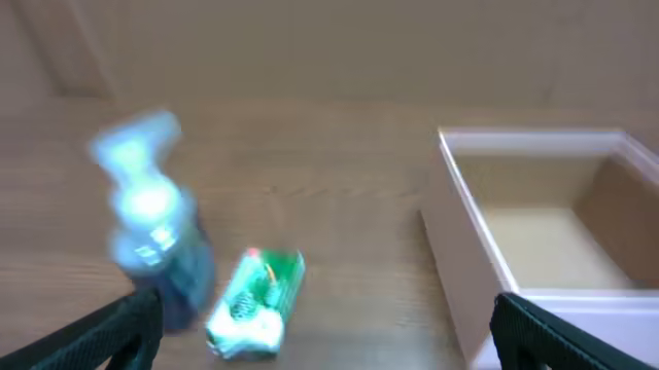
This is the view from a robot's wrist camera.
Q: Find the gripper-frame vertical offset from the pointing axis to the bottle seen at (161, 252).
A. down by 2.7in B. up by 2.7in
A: A
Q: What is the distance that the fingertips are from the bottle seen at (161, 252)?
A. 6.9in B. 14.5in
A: A
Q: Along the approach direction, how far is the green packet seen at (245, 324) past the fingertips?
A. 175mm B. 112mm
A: B
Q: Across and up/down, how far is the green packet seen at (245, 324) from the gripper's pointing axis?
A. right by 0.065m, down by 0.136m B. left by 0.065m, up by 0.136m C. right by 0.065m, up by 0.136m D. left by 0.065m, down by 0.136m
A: D
